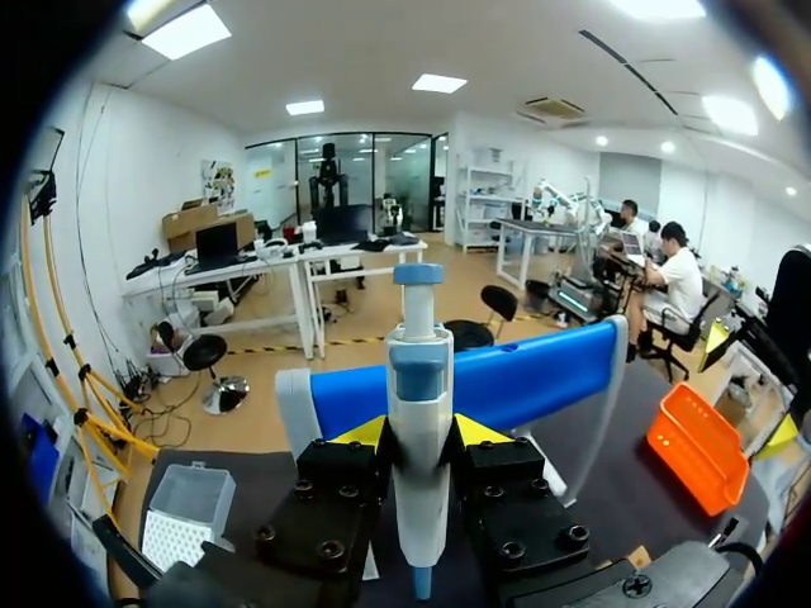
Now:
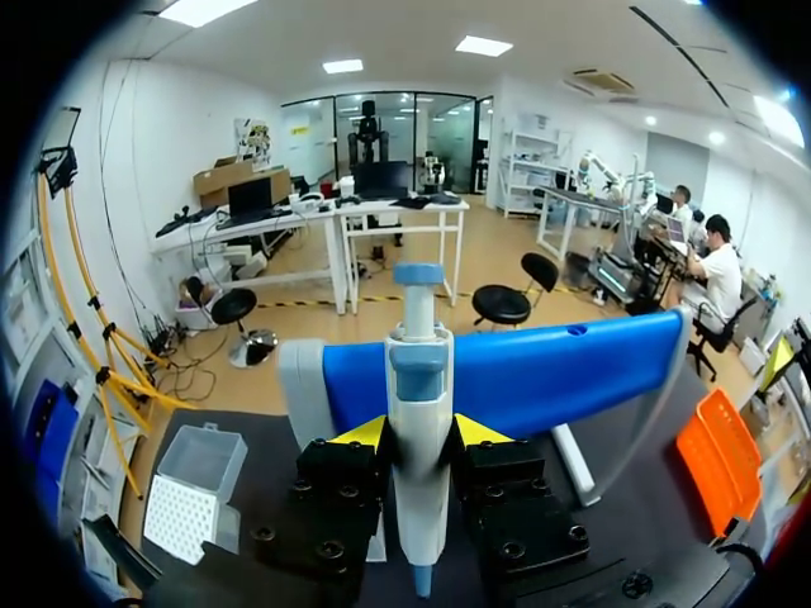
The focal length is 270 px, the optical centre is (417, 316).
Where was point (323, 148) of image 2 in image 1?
[285, 192]
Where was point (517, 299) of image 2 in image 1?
[480, 331]
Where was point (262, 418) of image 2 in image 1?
[247, 456]
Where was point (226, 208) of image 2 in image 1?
[193, 252]
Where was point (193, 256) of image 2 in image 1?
[162, 301]
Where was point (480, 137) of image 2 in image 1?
[437, 174]
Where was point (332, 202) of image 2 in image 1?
[296, 247]
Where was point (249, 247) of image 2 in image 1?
[215, 293]
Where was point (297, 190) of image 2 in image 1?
[260, 235]
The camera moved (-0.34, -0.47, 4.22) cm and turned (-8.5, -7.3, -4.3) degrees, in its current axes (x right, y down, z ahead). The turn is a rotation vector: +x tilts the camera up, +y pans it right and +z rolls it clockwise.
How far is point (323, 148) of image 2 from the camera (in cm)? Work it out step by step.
Same point in image 1: (285, 192)
Lens distortion: too large to triangulate
Depth: about 438.4 cm
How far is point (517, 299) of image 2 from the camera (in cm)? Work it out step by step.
Same point in image 1: (480, 331)
Lens distortion: small
Corrected for the turn = (480, 331) rotated by (8.5, 7.3, 4.3) degrees = (518, 297)
Disparity in y = 297 - 299 = -2 px, too small to triangulate
Depth: about 136.5 cm
